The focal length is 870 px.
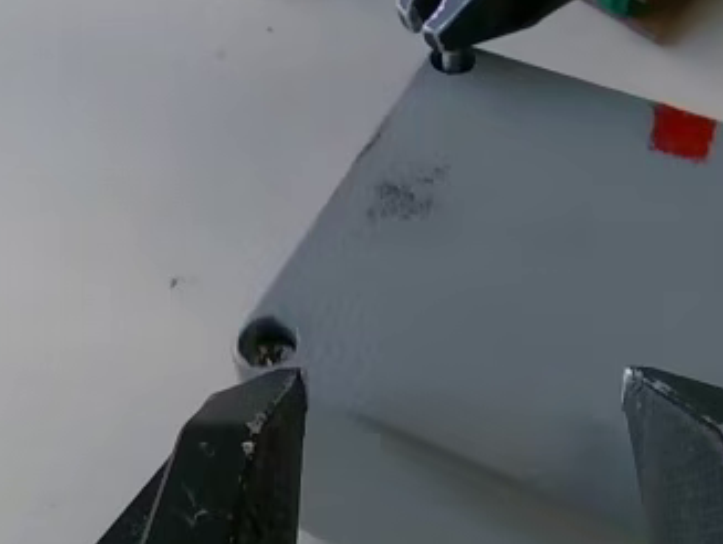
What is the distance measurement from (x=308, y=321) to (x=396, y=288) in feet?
0.043

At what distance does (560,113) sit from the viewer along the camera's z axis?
5.40 inches

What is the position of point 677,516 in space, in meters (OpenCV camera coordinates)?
(0.030, 0.023, 0.081)

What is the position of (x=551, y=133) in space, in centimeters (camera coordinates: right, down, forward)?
(2.9, -2.1, 13.5)

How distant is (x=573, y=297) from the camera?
0.118m

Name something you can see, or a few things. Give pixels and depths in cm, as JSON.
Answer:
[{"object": "grey lid", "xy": [560, 275], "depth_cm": 12.0}]

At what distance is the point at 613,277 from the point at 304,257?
0.043 m

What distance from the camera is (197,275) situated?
18.4cm

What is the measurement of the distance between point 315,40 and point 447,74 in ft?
0.275

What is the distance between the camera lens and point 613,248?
12.2 cm

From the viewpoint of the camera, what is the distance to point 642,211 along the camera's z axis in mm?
127

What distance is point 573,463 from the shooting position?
0.348ft

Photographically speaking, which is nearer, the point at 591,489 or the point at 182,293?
the point at 591,489

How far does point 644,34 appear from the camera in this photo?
22.3 cm

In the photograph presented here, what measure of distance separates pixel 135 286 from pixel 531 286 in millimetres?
95

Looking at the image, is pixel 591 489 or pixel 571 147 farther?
pixel 571 147

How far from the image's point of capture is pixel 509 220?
12.6 centimetres
